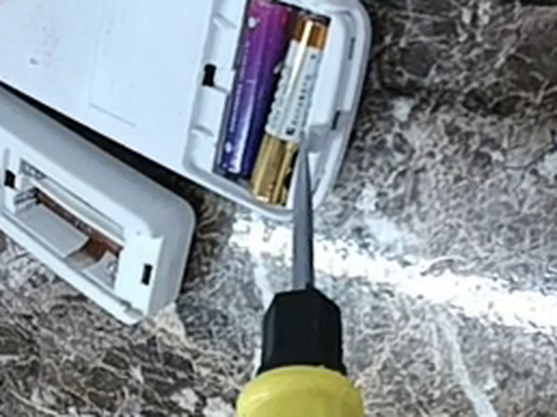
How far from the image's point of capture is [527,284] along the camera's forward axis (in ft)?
0.53

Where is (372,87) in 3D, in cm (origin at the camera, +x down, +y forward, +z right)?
(-2.8, 16.8, 2.2)

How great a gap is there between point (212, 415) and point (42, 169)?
91mm

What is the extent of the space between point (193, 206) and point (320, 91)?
2.43 inches

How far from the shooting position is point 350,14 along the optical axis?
15.3 cm

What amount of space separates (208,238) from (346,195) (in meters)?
0.05

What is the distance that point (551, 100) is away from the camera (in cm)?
14.7

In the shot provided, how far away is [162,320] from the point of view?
0.22 meters

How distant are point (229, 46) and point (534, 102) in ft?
0.23

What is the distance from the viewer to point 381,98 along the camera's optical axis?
6.60 inches

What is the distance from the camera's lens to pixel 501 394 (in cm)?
17.1

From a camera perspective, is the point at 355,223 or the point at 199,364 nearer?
the point at 355,223

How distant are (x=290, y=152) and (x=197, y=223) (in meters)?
0.05

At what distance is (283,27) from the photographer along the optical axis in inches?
6.25

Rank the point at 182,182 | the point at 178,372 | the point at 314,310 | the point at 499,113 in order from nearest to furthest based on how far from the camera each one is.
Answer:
the point at 314,310, the point at 499,113, the point at 182,182, the point at 178,372

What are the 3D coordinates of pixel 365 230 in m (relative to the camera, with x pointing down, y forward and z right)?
(0.005, 0.179, 0.021)

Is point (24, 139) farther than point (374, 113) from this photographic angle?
Yes

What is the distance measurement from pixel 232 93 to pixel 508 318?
8.3cm

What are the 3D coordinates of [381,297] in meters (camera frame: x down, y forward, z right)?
(0.022, 0.182, 0.025)

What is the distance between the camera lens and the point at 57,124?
0.21 meters

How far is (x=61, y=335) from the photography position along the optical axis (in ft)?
0.83

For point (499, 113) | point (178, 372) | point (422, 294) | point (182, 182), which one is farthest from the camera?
point (178, 372)
